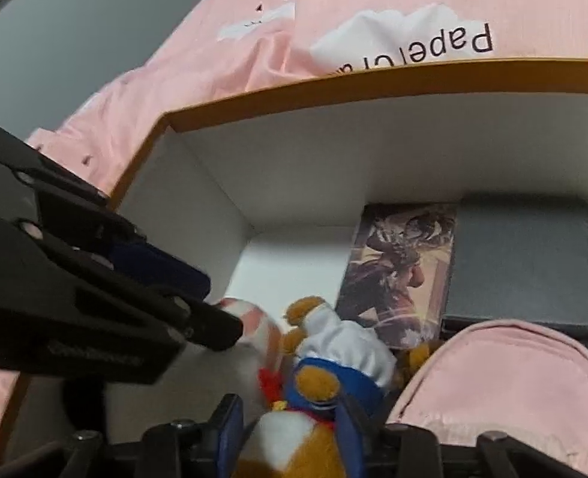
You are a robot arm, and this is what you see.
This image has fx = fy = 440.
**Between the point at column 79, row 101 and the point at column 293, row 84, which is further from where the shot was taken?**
point at column 79, row 101

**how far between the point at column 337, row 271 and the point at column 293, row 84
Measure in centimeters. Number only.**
11.5

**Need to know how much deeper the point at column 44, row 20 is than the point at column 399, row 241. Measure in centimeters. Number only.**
94.7

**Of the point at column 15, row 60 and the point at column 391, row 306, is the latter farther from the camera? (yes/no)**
No.

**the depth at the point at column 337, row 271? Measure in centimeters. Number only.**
26.9

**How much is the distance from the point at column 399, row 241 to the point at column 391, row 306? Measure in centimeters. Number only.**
3.9

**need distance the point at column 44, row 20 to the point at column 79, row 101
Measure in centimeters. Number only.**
32.4

